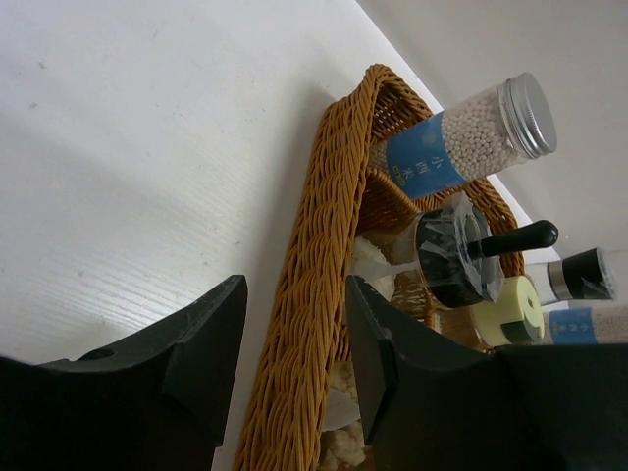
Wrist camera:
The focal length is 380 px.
- From this vantage point, how far off is the surface at x=59, y=46, in inches? Use a full sentence.
- From where the picture was taken, the surface at x=59, y=46 is about 8.0 in away.
- At what distance from the camera does the surface at x=228, y=425 appear, in inches? Use a full sentence.
- The surface at x=228, y=425 appears at a camera distance of 8.5 in.
- How far from the camera would you say the surface at x=364, y=263 is, in inches? Use a full sentence.
- Seen from the camera, the surface at x=364, y=263 lies at a depth of 10.7 in.
- Guess how far the surface at x=74, y=210 is from the lens. (in inches) Use a full sentence.
- The depth of the surface at x=74, y=210 is 7.4 in.
- Okay, how far behind the surface at x=44, y=158 does the surface at x=582, y=250 sit, in inches? Use a full sentence.
- With the surface at x=44, y=158 set to zero depth, the surface at x=582, y=250 sits at 25.6 in.
- Does the gap between the lens and the surface at x=607, y=298 exceed 30 in? Reply YES or NO.
- NO
- how far is the surface at x=582, y=250 from the surface at x=364, y=263 in real life
(in inches) Use a full sentence.
- The estimated distance from the surface at x=582, y=250 to the surface at x=364, y=263 is 31.5 in.
